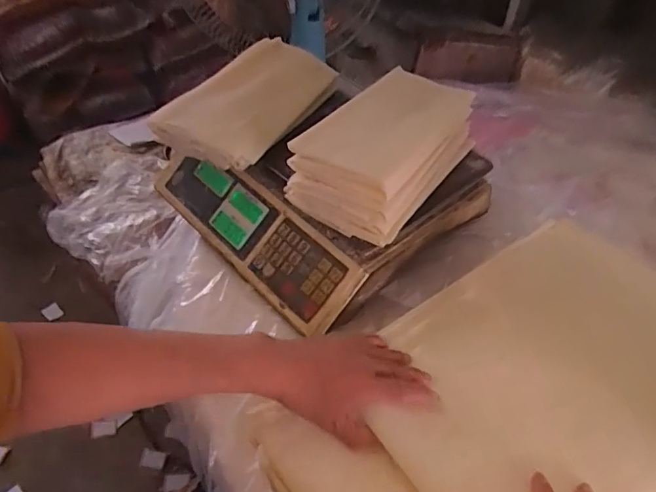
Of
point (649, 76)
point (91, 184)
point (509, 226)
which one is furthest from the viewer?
point (649, 76)

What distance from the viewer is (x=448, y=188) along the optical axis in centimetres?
59.7

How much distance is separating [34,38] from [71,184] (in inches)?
33.28

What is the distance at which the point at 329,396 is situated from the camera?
411mm

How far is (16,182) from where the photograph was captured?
4.707 ft

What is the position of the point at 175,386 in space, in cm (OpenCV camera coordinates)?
(-12.0, 11.1, 38.9)

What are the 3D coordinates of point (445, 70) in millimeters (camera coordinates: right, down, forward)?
(235, -351, 990)

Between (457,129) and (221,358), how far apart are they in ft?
1.291

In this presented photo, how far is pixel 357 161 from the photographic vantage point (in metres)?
0.467

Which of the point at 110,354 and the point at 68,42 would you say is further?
the point at 68,42

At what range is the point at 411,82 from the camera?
0.633 metres

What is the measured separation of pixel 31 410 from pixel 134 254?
1.133ft

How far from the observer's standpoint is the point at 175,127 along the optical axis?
55.0 centimetres

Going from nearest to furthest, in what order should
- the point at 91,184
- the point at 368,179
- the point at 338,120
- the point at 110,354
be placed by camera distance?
the point at 110,354, the point at 368,179, the point at 338,120, the point at 91,184

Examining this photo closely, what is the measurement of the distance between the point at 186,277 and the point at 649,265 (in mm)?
585

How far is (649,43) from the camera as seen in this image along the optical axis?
103.1 centimetres

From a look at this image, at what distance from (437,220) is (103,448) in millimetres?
809

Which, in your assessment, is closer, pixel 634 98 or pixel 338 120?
pixel 338 120

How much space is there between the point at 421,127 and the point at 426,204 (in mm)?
86

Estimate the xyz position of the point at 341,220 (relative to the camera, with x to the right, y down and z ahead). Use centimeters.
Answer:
(1.4, -2.7, 50.9)

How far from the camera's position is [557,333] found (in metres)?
0.523

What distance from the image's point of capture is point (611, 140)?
864 mm

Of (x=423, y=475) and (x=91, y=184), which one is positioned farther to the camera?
(x=91, y=184)
